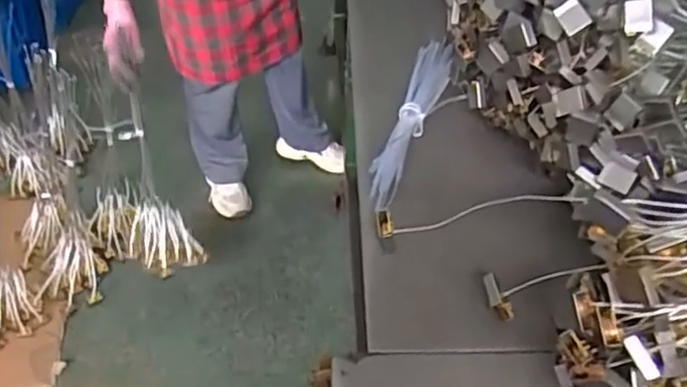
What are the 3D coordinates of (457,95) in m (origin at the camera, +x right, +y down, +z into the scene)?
(0.156, -0.134, 0.902)

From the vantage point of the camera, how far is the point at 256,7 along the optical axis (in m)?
1.495

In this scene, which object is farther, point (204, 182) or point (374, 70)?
point (204, 182)

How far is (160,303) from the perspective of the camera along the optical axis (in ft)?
5.344

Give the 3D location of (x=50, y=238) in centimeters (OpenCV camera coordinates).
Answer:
(-74.9, 11.6, 167.9)

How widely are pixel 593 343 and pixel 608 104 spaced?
10.39 inches

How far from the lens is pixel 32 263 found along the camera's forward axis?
1.662 meters

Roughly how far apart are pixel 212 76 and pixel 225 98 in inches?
2.61

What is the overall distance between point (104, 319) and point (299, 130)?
0.711 metres

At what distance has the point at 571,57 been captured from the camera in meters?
0.712

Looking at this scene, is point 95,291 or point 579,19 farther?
point 95,291

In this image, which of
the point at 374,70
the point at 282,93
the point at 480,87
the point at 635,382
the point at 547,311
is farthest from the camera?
the point at 282,93

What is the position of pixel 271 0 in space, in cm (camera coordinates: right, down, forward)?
(-16.8, -44.7, 151.9)

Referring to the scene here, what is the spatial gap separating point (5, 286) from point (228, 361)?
0.526 meters

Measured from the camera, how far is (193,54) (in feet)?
5.137

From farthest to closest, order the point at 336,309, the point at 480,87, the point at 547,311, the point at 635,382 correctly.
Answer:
the point at 336,309 > the point at 480,87 > the point at 547,311 > the point at 635,382

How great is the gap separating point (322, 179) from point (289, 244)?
0.266 meters

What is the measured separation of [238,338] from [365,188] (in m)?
0.882

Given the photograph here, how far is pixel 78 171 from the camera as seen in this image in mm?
1925

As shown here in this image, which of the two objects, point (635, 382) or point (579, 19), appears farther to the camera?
point (579, 19)

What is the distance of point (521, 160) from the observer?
0.792 m

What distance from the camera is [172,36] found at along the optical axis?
1550 mm

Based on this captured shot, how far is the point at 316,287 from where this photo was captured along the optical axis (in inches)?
63.59
